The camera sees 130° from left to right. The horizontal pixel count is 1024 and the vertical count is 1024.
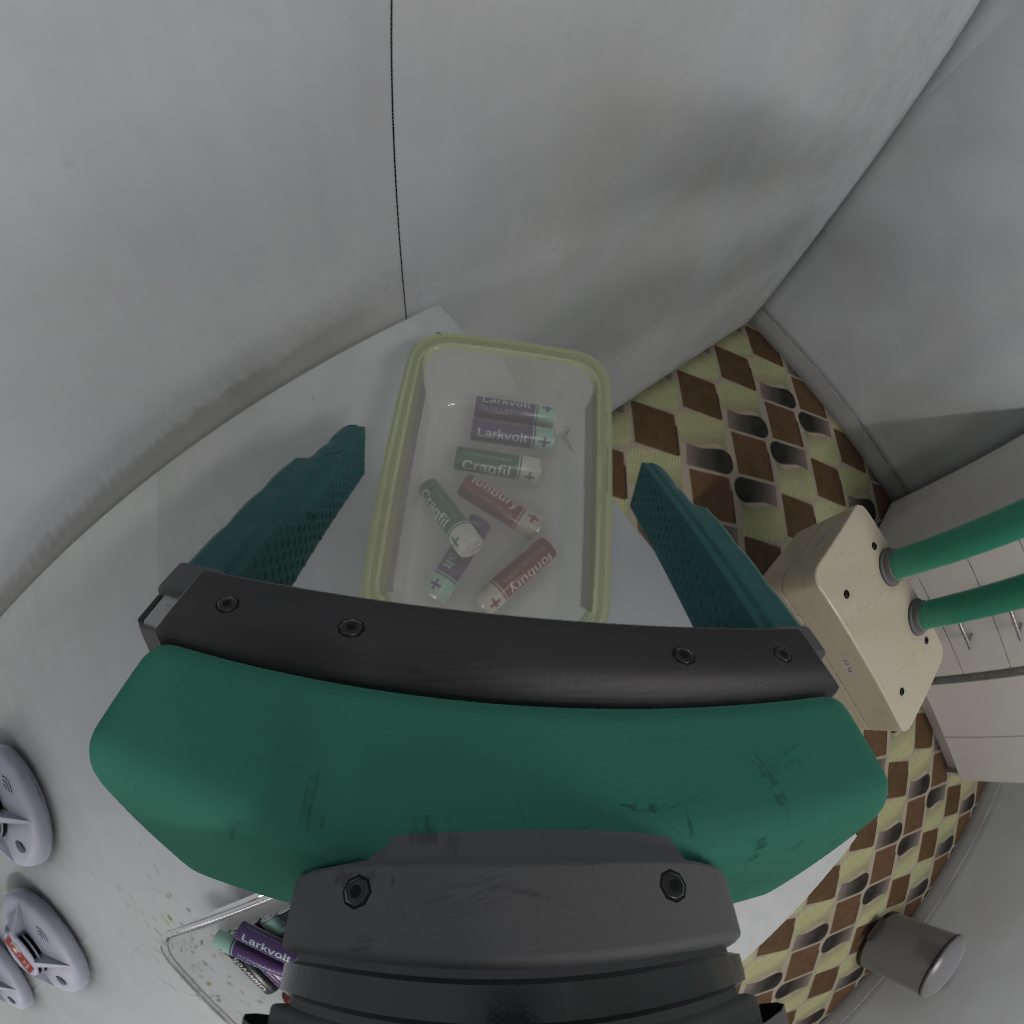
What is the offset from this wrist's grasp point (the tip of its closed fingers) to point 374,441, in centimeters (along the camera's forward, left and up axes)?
(6.1, 8.0, 2.2)

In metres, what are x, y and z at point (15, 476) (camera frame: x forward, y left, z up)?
(0.169, 0.330, 0.024)

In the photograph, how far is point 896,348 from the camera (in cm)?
97.3

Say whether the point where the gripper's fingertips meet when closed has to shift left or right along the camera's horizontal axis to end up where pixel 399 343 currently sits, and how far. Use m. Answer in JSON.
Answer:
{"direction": "left", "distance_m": 0.074}

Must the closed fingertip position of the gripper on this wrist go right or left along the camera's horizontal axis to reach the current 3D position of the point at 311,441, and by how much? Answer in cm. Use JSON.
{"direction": "left", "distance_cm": 12.1}

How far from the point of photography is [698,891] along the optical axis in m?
0.034

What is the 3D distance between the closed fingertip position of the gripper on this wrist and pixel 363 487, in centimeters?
9.8

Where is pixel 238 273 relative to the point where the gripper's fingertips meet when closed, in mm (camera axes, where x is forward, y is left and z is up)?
(6, 161, 124)

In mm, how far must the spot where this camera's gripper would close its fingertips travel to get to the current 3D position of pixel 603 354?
640

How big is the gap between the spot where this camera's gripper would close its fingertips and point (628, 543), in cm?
10.4

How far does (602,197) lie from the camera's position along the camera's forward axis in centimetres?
36.9

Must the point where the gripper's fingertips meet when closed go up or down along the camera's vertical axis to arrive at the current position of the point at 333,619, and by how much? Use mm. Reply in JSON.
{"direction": "down", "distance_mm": 39}

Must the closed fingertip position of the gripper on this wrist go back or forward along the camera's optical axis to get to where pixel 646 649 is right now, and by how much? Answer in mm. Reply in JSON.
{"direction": "back", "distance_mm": 131}

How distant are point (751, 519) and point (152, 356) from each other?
129.6 cm

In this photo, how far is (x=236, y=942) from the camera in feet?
0.444

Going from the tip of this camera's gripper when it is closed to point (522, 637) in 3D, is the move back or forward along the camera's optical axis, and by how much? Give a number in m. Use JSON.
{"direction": "back", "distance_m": 0.132}

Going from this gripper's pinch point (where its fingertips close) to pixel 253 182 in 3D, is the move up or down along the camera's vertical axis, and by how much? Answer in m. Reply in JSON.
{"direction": "up", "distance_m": 0.155}

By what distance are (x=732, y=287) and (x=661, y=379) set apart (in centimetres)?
37.9

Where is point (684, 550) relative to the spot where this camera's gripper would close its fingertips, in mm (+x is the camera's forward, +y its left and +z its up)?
(-55, -65, -35)

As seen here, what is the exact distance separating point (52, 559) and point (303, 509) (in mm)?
346
